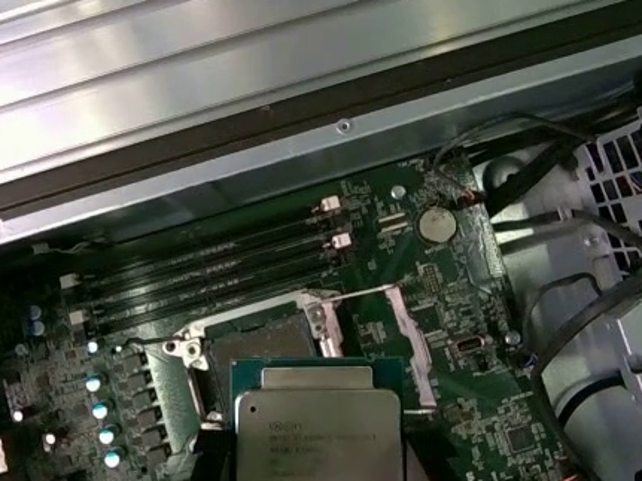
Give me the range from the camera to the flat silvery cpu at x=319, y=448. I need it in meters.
0.146 m
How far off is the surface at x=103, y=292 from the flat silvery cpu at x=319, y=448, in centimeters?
21.4 cm
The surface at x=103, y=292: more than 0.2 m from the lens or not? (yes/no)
yes
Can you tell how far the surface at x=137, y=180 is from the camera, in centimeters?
18.2 cm
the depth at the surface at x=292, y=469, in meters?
0.146 m
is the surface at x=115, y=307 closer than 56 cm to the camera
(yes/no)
yes
